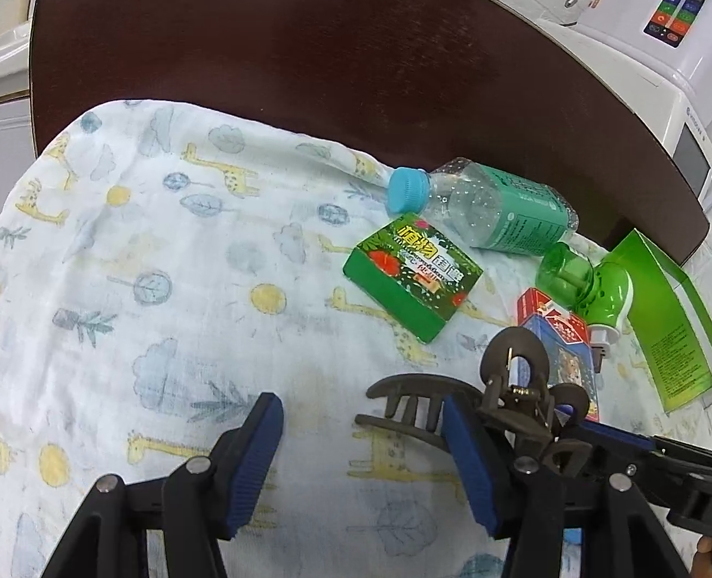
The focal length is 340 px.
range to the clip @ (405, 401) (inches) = 5.2
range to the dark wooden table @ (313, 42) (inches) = 6.4
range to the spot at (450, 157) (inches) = 9.2
